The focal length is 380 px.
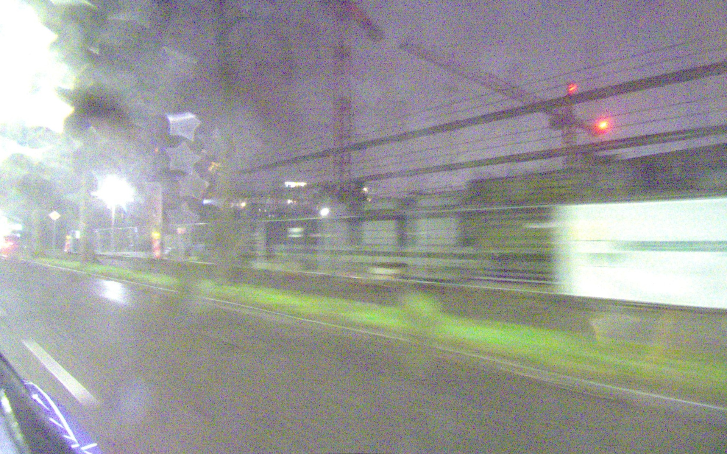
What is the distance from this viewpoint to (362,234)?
2306 centimetres

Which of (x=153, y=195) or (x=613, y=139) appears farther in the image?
(x=153, y=195)

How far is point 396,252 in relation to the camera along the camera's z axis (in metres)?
20.6

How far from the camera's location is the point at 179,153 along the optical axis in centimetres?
2104

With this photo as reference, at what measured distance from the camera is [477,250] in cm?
1854

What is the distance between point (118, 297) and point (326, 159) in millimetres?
16876

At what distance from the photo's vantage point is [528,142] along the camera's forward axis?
52.9ft

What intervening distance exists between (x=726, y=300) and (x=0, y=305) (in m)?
14.1

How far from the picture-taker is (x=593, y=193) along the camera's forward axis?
15.4 meters

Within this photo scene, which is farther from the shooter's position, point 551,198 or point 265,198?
point 265,198

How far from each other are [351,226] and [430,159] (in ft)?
25.0

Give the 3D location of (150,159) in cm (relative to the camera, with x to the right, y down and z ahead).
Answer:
(-1115, -346, 2028)

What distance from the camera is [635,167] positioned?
1368cm

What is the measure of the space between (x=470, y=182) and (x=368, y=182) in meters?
6.00

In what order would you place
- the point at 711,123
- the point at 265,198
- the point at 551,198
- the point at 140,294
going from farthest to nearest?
1. the point at 265,198
2. the point at 551,198
3. the point at 711,123
4. the point at 140,294

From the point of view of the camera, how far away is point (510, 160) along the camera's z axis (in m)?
16.6

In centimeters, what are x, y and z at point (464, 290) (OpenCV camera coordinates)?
(313, 185, 1104)

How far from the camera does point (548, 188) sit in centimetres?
1566

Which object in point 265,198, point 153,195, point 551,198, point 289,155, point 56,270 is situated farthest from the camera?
point 153,195

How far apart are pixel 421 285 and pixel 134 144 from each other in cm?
1707

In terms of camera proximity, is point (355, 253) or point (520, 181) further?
point (355, 253)

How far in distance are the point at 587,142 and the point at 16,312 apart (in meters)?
18.1

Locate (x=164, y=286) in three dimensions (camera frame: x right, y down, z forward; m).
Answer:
(-5.71, 1.75, 11.17)
